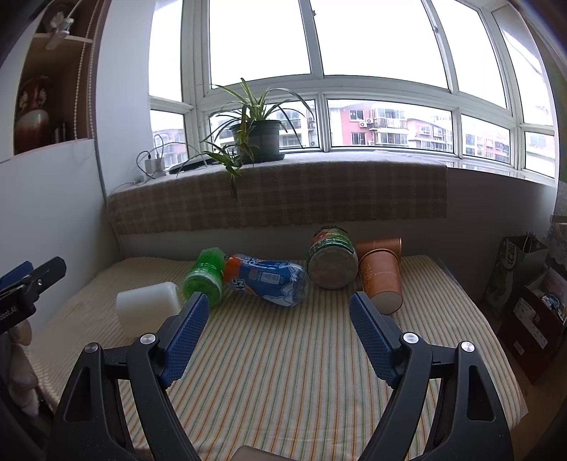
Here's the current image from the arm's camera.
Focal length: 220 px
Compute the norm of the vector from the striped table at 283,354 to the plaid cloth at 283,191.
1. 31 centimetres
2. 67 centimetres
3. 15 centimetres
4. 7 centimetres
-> 1. 31 centimetres
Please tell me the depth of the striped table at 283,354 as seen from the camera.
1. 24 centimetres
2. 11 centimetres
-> 1. 24 centimetres
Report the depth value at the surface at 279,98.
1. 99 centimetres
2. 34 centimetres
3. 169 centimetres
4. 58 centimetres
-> 1. 99 centimetres
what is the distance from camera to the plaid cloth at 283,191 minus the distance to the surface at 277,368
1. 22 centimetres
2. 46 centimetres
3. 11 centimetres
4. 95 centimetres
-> 1. 22 centimetres
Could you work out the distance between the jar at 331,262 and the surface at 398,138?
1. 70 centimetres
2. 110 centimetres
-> 2. 110 centimetres
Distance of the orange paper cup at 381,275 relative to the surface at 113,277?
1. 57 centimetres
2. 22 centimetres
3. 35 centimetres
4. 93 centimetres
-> 1. 57 centimetres
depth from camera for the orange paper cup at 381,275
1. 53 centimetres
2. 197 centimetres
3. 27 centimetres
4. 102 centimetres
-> 3. 27 centimetres
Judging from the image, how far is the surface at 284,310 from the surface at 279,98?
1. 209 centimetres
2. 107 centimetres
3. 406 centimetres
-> 2. 107 centimetres
